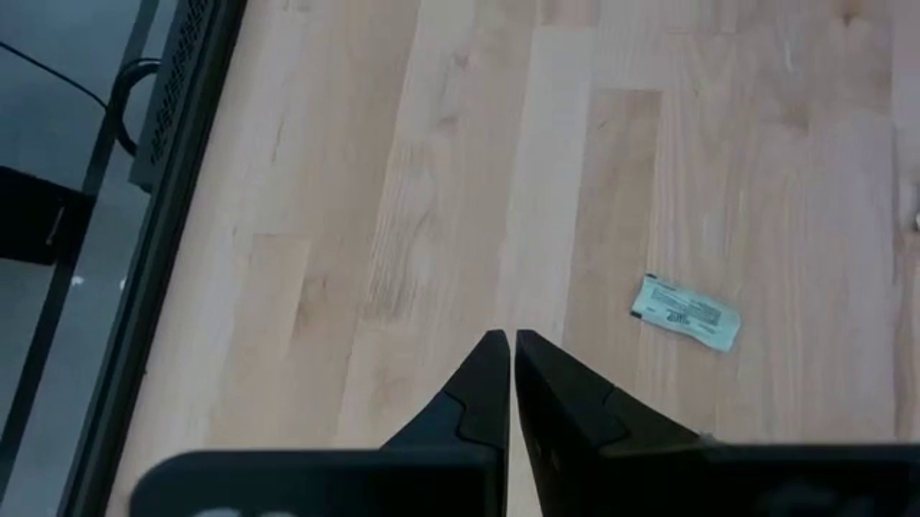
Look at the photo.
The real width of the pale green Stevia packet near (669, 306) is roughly 26 millimeters.
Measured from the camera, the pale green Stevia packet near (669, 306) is 288 millimeters away.
